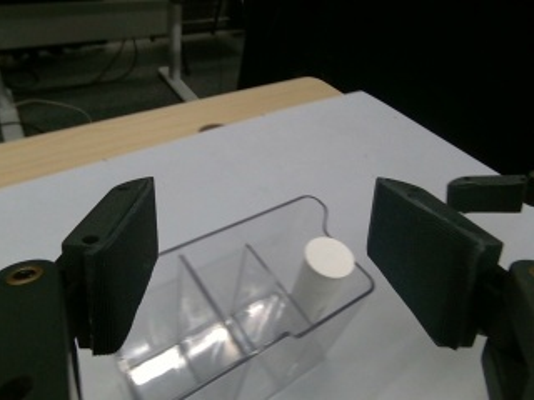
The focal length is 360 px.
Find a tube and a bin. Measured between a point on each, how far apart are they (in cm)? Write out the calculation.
Tube: at (324, 267), depth ≈ 18.8 cm
Bin: at (221, 350), depth ≈ 24.0 cm
Difference in the image plane ≈ 8.6 cm
Depth difference = 24.0 − 18.8 = 5.2 cm
Straight-line distance = √(difference in the image plane² + depth difference²) = √(8.6² + 5.2²) = 10.0 cm
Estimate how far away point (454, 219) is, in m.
0.076
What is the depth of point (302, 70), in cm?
137.8
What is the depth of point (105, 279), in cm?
7.6
